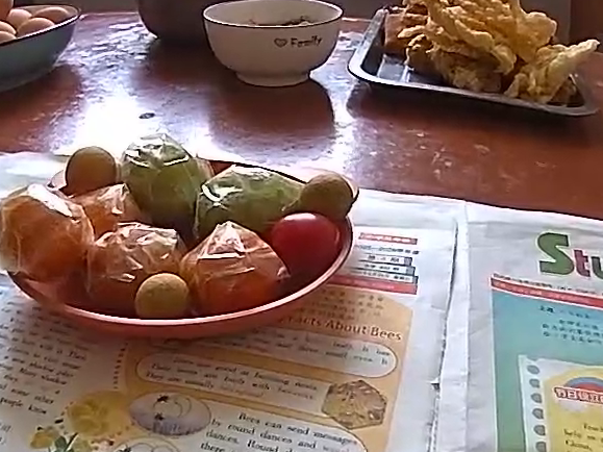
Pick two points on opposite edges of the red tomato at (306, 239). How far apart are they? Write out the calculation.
Actual size: about 2.7 cm
Opposite edges: (289, 215), (326, 267)
Size in the image = sqrt((326 - 289)^2 + (267 - 215)^2) = 64 px
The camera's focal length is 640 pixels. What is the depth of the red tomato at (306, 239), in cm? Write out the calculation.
Depth = focal length * actual size / size in the image = 640 * 2.7 / 64 = 27.0 cm
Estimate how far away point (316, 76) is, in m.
0.523
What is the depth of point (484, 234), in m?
0.319
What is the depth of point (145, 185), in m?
0.294
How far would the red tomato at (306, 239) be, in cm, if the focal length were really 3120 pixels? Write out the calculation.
Depth = focal length * actual size / size in the image = 3120 * 2.7 / 64 = 131.6 cm
